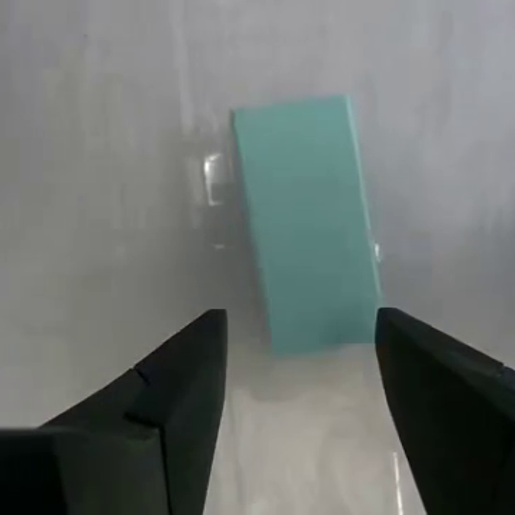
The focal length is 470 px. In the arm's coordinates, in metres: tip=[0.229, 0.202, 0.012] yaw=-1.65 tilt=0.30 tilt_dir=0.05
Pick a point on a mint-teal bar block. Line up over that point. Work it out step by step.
Mint-teal bar block: pixel (301, 222)
Where the gripper would land: (313, 331)
Error right in the picture ≈ -0.003 m
Error up in the picture ≈ 0.026 m
Picture right, in the arm's axes = (cos(yaw), sin(yaw)) = (cos(-1.65), sin(-1.65)) = (-0.079, -0.997)
Picture up, in the arm's axes = (-sin(yaw), cos(yaw)) = (0.997, -0.079)
Move = error right × picture right + error up × picture up = -0.003 × (-0.079, -0.997) + 0.026 × (0.997, -0.079) = (0.026, 0.001) m
New position = tip + move = (0.229, 0.202) + (0.026, 0.001) = (0.255, 0.203) m
Distance to move = √(0.026² + 0.001²) = 0.026 m
Lined up before moving (within 0.02 m)? 0.026 ≥ 0.02, so no
